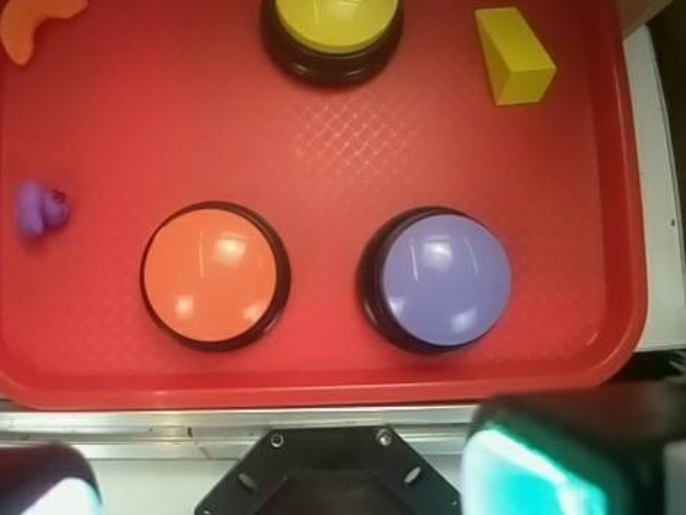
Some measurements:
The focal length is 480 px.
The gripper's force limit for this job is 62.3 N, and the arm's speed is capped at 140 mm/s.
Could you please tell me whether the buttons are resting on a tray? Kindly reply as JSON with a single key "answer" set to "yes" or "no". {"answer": "yes"}
I'd like the distance from the camera to the red tray at pixel <164, 89>. Roughly is fine. 31 cm
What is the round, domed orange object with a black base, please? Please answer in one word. Button
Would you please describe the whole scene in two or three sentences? A red tray with a textured surface holds three domed buttons with black bases, coloured orange, purple and yellow. A yellow block, a small purple figure and a curved orange piece are also on the tray. Dark gripper parts and a metal rail can be seen along the bottom of the view.
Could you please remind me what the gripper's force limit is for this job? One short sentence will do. The gripper's force limit is 62.3 N.
